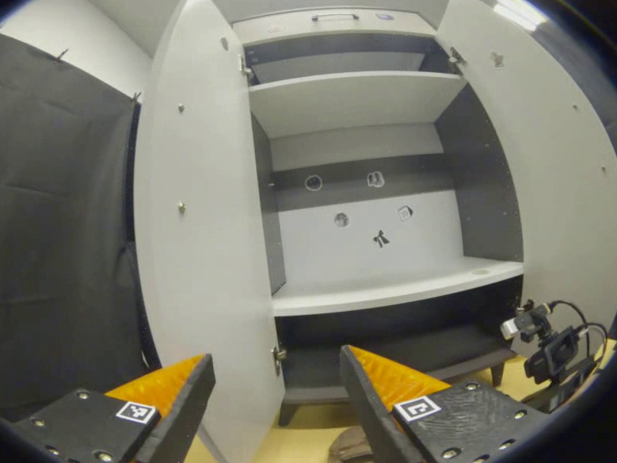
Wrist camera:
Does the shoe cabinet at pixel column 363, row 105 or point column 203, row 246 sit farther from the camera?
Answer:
the shoe cabinet at pixel column 363, row 105
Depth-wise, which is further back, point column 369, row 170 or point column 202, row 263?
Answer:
point column 369, row 170
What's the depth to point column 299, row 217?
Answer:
66.0 centimeters
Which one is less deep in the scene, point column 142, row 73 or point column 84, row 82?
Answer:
point column 84, row 82
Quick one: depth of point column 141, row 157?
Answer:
13.2 centimeters
